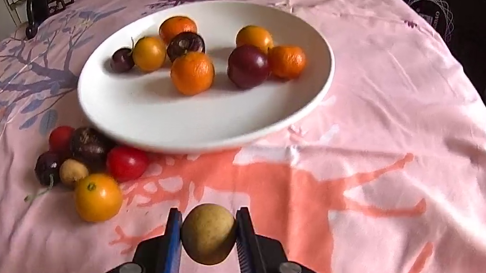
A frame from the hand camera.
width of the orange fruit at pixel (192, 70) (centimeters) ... 3.9
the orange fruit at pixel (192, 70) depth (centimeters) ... 24.3
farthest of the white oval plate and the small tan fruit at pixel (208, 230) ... white oval plate
